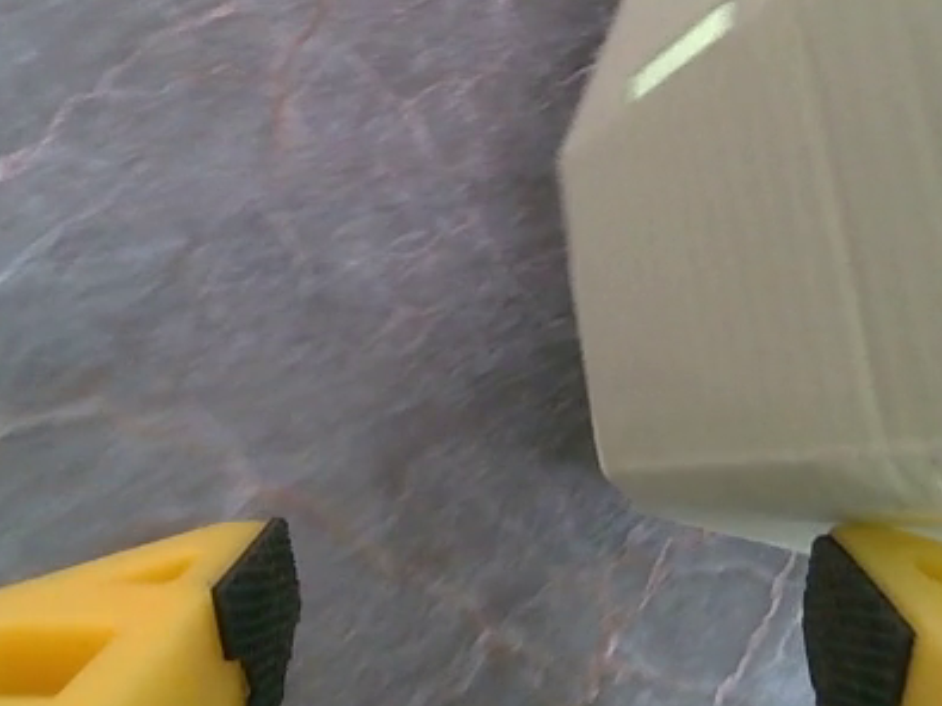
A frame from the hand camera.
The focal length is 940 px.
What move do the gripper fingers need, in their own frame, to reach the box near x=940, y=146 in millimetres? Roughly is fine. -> Right by 28 mm; up by 47 mm; back by 5 mm.
